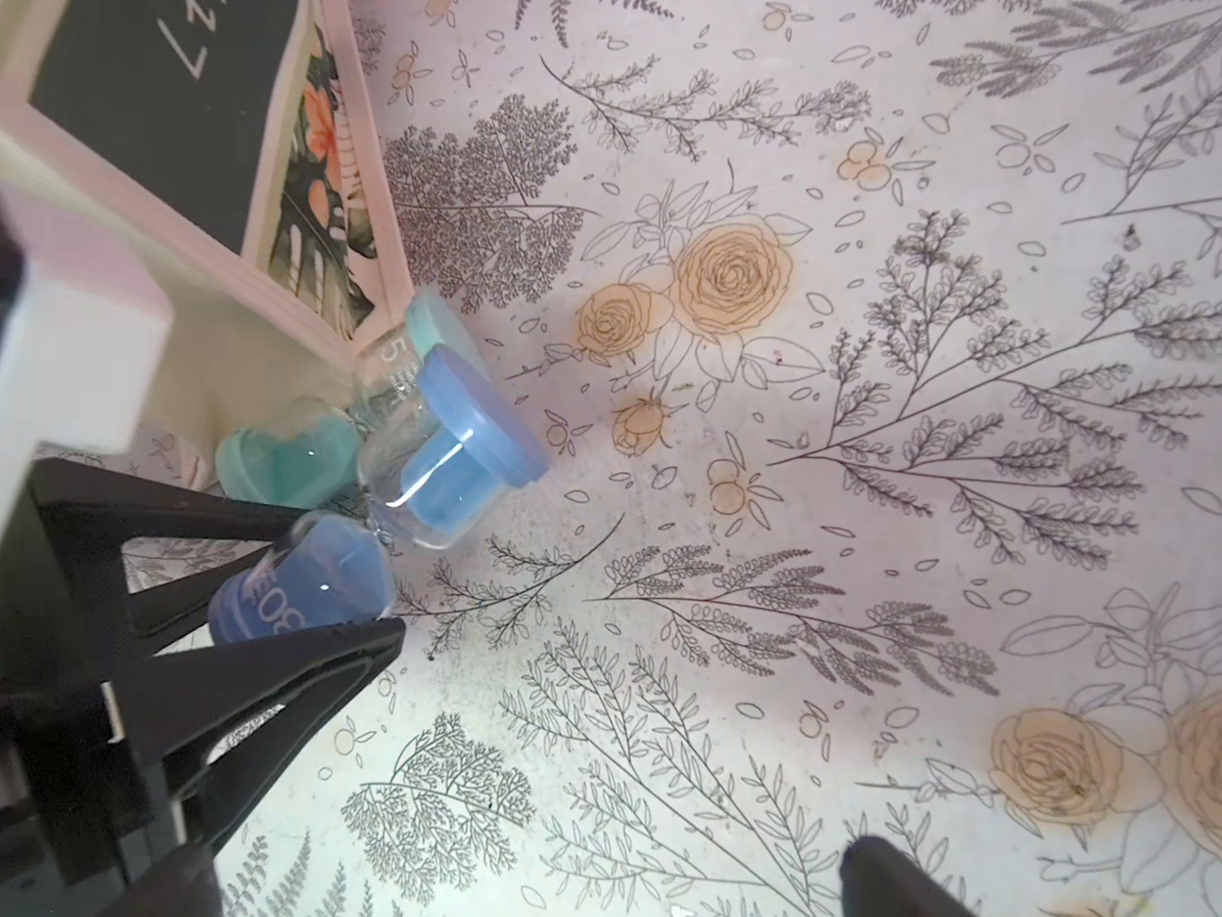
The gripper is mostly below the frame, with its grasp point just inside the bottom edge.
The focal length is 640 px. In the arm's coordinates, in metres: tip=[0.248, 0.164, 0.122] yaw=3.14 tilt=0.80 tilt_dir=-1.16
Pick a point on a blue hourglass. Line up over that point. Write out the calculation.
Blue hourglass: pixel (457, 455)
Spot straight below the gripper: (669, 790)
Error right in the image ≈ -0.050 m
Error up in the image ≈ 0.093 m
Image right, in the arm's axes = (cos(yaw), sin(yaw)) = (cos(3.14), sin(3.14)) = (-1.000, 0.002)
Image up, in the arm's axes = (-sin(yaw), cos(yaw)) = (-0.002, -1.000)
Move = error right * image right + error up * image up = -0.050 * (-1.000, 0.002) + 0.093 * (-0.002, -1.000) = (0.050, -0.093) m
Target = tip + move = (0.248, 0.164) + (0.050, -0.093) = (0.298, 0.071) m
Length of the move = sqrt(0.050^2 + (-0.093)^2) = 0.106 m
Lined up before moving (within 0.02 m)? 0.106 >= 0.02, so no
